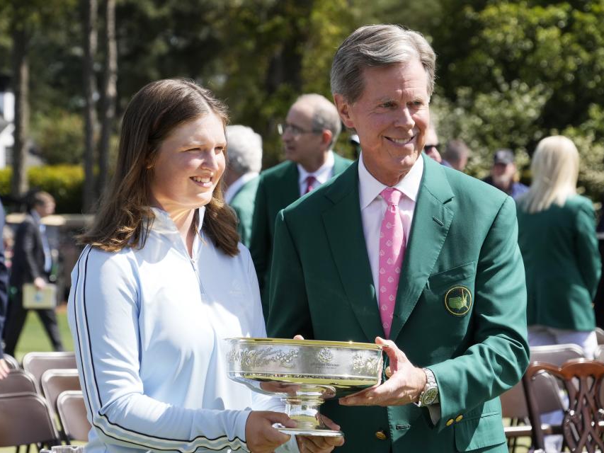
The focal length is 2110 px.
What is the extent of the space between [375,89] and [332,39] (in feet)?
145

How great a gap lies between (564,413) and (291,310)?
4.22 m

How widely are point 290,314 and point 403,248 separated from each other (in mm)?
391

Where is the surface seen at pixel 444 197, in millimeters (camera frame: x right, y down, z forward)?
(379, -78, 5614)

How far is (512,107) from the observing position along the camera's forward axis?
185 feet

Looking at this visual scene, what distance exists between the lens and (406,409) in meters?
5.45

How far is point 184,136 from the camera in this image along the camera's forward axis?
563cm

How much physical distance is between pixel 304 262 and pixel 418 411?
1.75 feet

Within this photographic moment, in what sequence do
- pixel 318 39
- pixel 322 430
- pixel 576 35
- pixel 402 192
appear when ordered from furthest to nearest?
pixel 576 35 > pixel 318 39 > pixel 402 192 > pixel 322 430

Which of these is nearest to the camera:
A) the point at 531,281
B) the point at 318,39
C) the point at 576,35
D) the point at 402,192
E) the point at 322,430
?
the point at 322,430

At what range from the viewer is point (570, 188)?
14.4m

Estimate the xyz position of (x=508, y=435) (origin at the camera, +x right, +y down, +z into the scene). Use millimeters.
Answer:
(1116, 1130, 11385)

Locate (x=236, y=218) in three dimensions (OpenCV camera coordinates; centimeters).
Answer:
(-20, -2, 639)

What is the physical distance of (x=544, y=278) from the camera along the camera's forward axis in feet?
47.9

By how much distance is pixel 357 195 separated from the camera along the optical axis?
5.74 meters

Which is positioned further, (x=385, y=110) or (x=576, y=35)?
(x=576, y=35)

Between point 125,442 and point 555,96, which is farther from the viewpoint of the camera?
point 555,96

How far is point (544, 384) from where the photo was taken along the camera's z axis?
11.0m

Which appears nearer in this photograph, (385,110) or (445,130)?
(385,110)

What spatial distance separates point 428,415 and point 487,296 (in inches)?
14.2

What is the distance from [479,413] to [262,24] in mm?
45511

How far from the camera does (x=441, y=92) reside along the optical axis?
62.8 meters

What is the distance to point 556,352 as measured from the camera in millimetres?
11730
